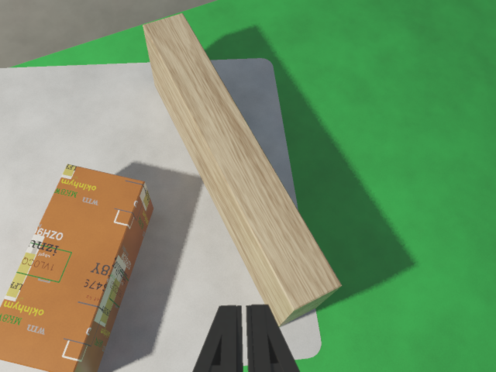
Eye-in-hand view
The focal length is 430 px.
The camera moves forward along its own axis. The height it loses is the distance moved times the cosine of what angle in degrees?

26 degrees.

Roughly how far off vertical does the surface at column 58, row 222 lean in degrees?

90 degrees.

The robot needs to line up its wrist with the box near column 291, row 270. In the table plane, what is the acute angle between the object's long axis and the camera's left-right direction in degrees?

63 degrees.

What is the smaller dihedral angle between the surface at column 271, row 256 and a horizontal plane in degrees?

1 degree.

